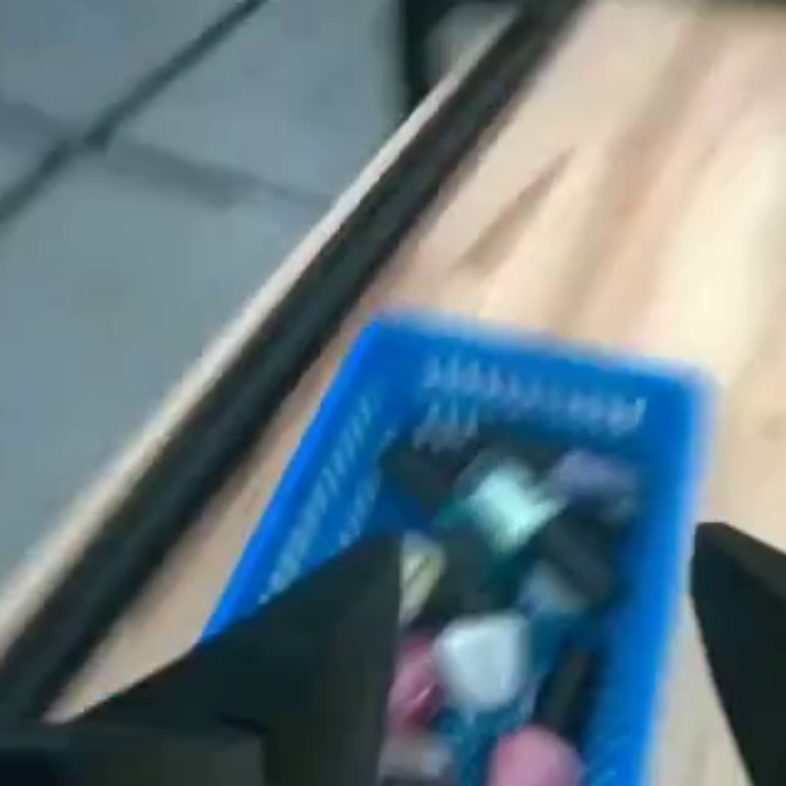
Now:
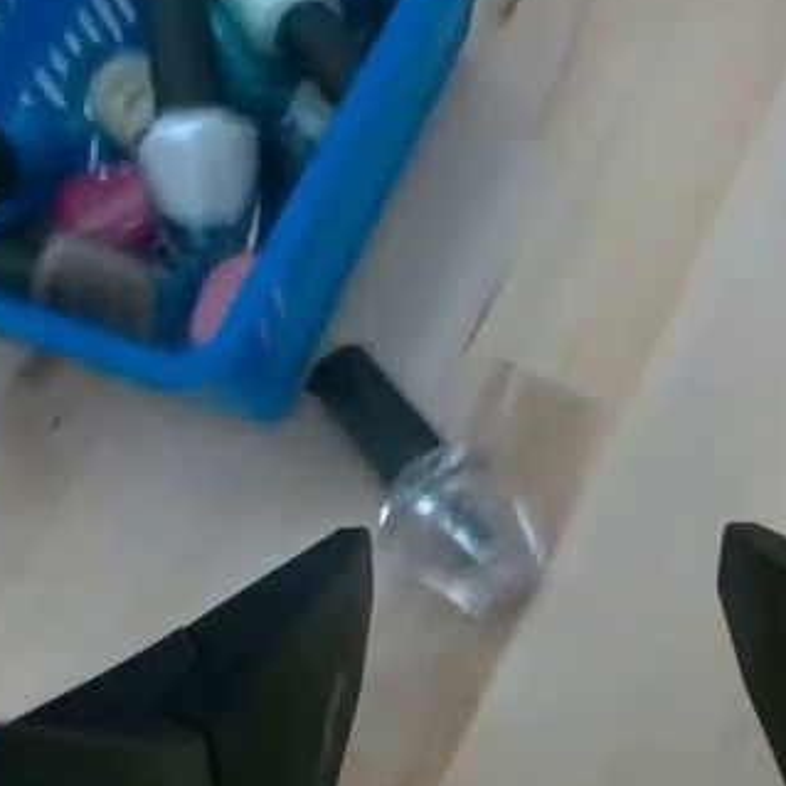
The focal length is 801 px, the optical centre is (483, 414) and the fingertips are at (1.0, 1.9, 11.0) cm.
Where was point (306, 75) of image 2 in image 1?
[540, 556]
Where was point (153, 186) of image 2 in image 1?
[441, 682]
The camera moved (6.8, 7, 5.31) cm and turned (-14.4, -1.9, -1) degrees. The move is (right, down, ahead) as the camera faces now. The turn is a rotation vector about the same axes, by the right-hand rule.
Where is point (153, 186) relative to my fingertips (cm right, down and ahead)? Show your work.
In image 1: (441, 682)
Lens distortion: small
Corrected for the turn = (441, 682) rotated by (14.4, 1.9, 1) degrees = (466, 471)
Shift in x = 466 − 153 = 313 px
Pixels from centre = 466 − 483 = -17 px
Depth = (focal length × move right − pixels from centre × move ahead) / shift = (801 × 6.8 − (-17) × 5.31) / 313 = (5446.8 − (-90.27)) / 313 = 5537.07 / 313 = 17.7 cm
Right of the camera = (x − centre x) × depth / focal length = (153 − 483) × 17.7 / 801 = -7.3 cm
Down from the camera = (y − centre y) × depth / focal length = (186 − 414) × 17.7 / 801 = -5.0 cm
From the fingertips = (right, down, depth) − fingertips = (-7.3, -5.0, 17.7) − (1.0, 1.9, 11.0) = (-8.3, -6.9, 6.7) cm
Between the fingers? no
